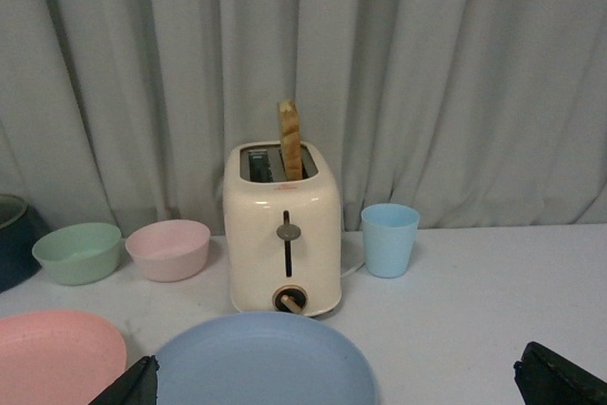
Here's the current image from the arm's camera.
Operator: Given the gripper's current pointing direction, how far ahead of the fingertips is the blue plate near (256,404)? [millimeters] Leave out the unit.
Robot: 219
Operator: Give the two-axis move, ignoring depth, that centers the gripper on the blue plate near (256,404). [millimeters] Leave out the unit. Count right and down as positive.
Robot: (-35, +261)
